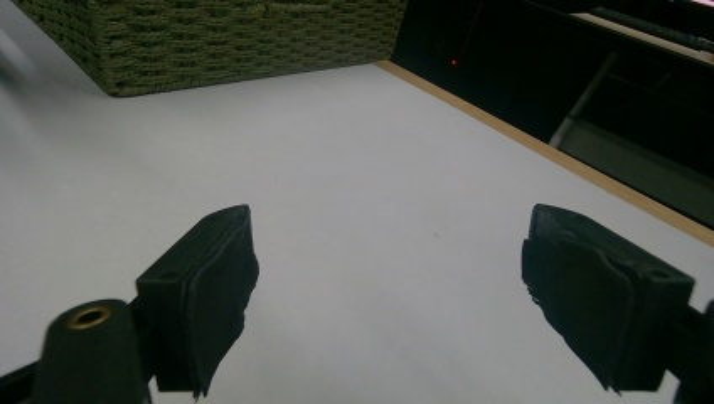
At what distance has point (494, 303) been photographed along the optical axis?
8.75 inches

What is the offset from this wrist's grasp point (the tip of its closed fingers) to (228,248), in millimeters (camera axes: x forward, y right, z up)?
(-36, -36, -3)

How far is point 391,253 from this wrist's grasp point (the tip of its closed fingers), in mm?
126

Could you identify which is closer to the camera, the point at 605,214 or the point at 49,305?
the point at 49,305

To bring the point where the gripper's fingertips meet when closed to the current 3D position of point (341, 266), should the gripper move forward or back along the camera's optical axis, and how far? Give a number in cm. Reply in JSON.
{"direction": "forward", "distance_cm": 10.4}

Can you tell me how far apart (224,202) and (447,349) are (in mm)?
158

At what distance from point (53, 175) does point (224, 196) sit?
9.8 cm

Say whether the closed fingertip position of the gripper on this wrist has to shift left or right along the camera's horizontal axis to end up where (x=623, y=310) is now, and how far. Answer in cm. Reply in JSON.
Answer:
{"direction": "right", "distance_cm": 3.9}

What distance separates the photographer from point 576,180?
0.38 m

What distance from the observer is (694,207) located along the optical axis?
4.452 feet

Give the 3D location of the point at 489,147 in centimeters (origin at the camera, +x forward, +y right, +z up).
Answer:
(39.4, 14.3, 5.9)

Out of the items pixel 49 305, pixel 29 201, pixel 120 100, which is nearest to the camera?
pixel 49 305

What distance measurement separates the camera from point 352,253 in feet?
0.74

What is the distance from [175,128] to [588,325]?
291mm

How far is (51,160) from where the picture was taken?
0.22 m

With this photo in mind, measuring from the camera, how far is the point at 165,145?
0.860 ft

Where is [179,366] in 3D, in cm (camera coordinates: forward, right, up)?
(6.5, -3.1, -2.9)

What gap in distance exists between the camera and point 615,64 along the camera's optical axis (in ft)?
4.49

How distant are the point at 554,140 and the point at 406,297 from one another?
1.56 metres

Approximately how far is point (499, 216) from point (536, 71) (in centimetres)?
147.4

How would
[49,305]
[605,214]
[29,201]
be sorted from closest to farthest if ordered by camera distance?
[49,305]
[29,201]
[605,214]

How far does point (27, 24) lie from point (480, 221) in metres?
0.45

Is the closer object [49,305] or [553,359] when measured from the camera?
[49,305]

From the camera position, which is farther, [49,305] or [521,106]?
[521,106]

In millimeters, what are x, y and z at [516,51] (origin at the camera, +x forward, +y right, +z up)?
(1550, 680, 640)

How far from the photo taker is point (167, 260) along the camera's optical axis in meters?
0.07

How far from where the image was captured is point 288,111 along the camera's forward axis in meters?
0.35
